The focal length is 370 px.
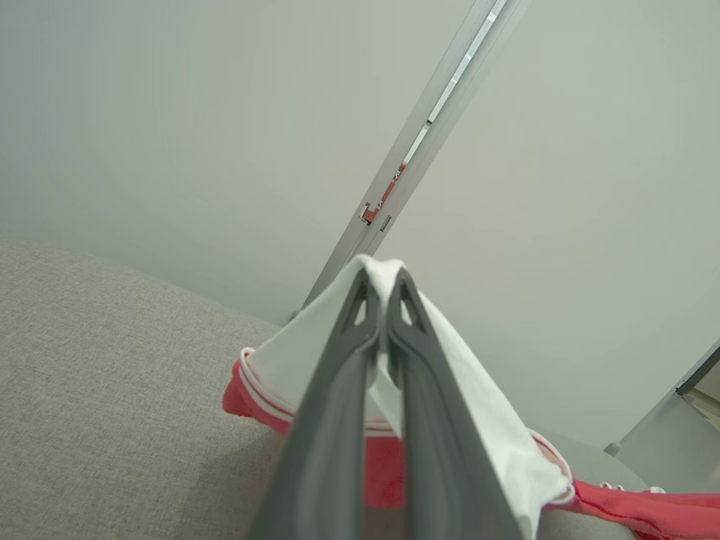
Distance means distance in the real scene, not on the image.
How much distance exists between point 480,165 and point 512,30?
0.747 feet

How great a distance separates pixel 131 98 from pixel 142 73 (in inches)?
1.75

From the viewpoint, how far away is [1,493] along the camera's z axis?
178 mm

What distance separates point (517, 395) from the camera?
0.926 meters

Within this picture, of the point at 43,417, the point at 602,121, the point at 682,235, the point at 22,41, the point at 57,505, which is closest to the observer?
the point at 57,505

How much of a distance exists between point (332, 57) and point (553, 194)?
492 mm

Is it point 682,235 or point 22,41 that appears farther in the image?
point 682,235

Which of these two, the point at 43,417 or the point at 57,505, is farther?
the point at 43,417

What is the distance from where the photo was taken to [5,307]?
265 mm

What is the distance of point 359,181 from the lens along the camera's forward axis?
0.670 m

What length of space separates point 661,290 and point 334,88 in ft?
2.866

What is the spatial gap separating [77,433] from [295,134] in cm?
52.9

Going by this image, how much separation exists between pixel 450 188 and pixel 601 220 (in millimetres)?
345

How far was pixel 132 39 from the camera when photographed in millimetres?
545

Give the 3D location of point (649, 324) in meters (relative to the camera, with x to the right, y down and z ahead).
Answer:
(0.722, 0.136, 0.872)

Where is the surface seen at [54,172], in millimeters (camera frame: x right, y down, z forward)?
(-525, -167, 619)

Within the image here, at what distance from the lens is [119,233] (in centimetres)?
67.4

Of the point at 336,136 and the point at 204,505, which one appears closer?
the point at 204,505

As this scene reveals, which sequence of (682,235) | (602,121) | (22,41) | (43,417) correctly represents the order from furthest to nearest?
(682,235) → (602,121) → (22,41) → (43,417)

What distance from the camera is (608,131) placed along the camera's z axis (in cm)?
66.7

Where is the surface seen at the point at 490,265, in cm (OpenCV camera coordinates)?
(27.9, -0.9, 76.6)

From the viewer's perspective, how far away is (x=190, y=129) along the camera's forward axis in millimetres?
608

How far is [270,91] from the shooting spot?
594 millimetres
